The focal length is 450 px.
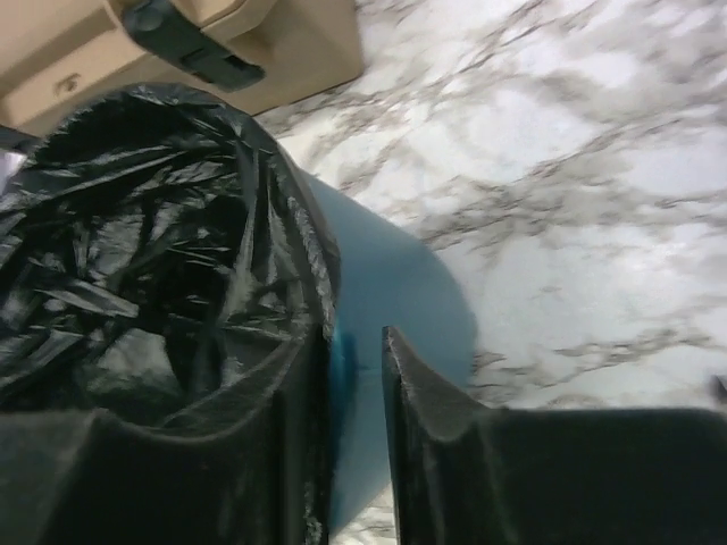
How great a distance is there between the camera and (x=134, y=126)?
0.673 ft

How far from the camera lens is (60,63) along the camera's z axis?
383 millimetres

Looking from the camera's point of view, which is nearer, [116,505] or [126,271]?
[116,505]

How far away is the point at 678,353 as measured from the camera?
1.046 ft

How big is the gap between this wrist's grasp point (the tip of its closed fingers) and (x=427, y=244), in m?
0.28

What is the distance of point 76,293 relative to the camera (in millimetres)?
251

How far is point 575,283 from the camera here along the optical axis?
35.4cm

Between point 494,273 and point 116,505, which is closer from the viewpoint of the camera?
point 116,505

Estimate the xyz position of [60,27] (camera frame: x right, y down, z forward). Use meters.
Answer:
(-0.244, -0.197, 0.350)

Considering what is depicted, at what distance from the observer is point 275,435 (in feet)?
0.27

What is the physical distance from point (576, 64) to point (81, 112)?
0.36m

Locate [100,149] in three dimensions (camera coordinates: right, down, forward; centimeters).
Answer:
(-13.5, -6.4, 22.3)

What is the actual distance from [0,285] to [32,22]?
0.829ft

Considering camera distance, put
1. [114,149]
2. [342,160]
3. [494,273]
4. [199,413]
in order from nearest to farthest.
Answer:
[199,413] → [114,149] → [494,273] → [342,160]

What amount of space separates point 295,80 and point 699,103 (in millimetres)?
346

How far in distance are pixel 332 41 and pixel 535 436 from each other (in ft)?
1.41

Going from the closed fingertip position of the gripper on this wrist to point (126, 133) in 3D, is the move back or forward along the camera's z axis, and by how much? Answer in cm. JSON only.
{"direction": "forward", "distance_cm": 6.3}

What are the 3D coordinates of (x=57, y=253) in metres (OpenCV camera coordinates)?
(-0.176, -0.013, 0.250)

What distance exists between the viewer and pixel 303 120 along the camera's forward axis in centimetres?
49.3

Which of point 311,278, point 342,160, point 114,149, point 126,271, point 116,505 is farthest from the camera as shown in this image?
point 342,160

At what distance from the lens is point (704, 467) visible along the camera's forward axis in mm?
31

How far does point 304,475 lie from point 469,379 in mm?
289

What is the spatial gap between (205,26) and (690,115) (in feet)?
1.19

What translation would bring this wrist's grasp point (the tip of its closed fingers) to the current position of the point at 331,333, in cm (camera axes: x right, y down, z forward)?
(-0.5, -0.2, -1.6)

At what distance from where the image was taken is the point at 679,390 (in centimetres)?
31.7

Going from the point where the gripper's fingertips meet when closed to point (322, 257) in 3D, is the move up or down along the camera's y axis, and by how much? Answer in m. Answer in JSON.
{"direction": "up", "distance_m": 0.025}

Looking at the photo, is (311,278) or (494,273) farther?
(494,273)
